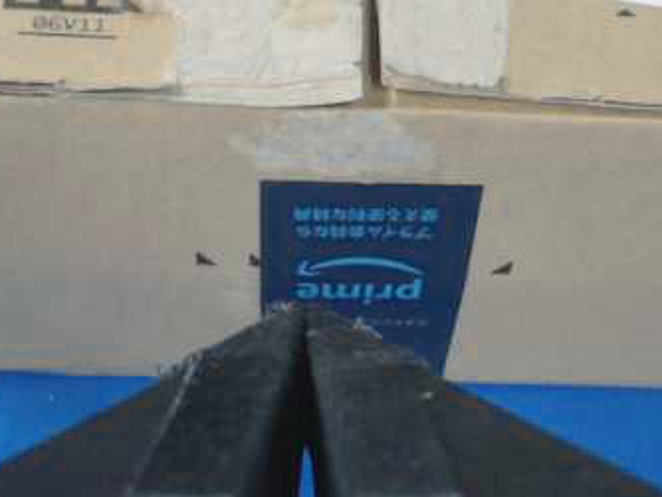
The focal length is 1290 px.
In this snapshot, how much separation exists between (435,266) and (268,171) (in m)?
0.051

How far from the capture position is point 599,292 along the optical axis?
0.313m

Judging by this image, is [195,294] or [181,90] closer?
[181,90]

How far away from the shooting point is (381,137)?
0.889 feet

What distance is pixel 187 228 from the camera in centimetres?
29.3

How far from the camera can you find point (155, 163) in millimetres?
276

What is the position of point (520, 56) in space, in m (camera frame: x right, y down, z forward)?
(0.040, -0.040, 0.274)

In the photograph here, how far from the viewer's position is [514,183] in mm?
282

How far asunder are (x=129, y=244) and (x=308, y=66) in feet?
0.204

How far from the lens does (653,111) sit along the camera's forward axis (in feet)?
0.887

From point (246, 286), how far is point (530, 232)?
68 mm

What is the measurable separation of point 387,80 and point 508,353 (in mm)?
97

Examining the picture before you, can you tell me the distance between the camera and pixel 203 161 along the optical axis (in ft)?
0.905

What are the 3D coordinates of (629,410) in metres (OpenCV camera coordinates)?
(0.080, 0.044, 0.345)

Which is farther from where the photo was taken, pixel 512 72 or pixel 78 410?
pixel 78 410

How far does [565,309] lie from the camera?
12.56 inches

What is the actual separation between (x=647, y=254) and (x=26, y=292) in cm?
14.8

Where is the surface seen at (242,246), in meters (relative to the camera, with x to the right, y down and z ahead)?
(-0.020, 0.000, 0.298)

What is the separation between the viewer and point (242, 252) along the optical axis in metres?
0.300

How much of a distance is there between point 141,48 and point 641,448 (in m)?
0.168
